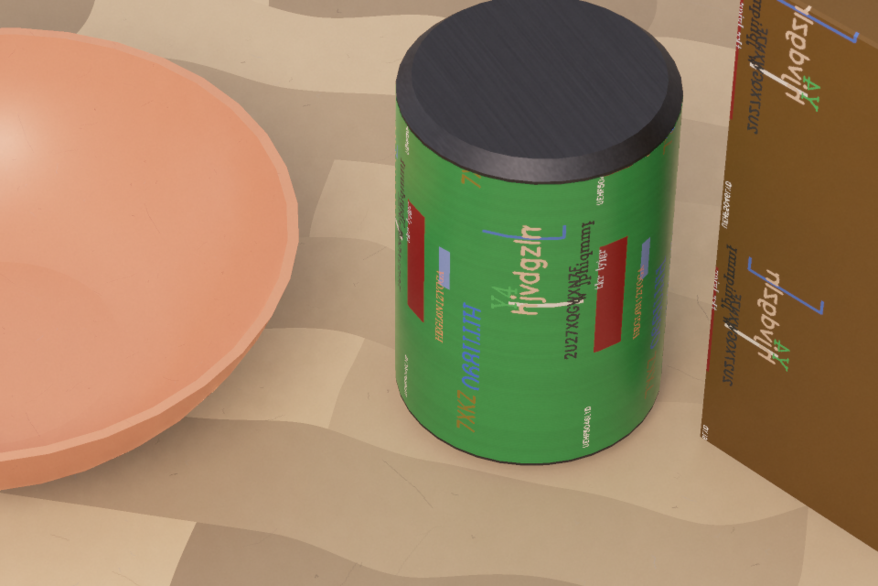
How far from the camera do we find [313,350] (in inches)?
36.49

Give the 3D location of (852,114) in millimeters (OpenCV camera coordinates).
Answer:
(99, -43, 791)

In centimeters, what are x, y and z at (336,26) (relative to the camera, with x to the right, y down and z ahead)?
(-3.2, -8.4, 103.3)

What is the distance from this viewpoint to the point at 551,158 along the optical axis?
820mm

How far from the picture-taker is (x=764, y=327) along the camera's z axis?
858mm

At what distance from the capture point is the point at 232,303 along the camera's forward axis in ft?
2.975

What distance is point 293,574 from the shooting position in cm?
86.5

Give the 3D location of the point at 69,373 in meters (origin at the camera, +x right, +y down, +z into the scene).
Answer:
(-0.102, 0.022, 0.913)

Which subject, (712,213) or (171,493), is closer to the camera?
(171,493)

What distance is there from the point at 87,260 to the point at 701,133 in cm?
19.2

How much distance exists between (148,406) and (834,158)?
0.684 ft

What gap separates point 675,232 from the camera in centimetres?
96.4

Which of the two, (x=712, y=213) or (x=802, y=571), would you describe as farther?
(x=712, y=213)

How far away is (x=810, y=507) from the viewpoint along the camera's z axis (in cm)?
88.3

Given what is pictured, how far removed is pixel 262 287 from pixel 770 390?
140 millimetres

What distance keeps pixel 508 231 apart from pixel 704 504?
0.105 m

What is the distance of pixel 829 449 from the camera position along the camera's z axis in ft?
2.836

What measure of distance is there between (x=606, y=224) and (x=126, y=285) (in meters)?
0.168

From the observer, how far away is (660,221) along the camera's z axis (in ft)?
2.799

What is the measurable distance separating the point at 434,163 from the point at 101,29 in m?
0.231

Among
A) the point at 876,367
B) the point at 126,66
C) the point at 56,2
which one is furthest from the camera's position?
the point at 56,2

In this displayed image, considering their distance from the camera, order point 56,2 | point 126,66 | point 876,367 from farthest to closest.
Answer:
1. point 56,2
2. point 126,66
3. point 876,367
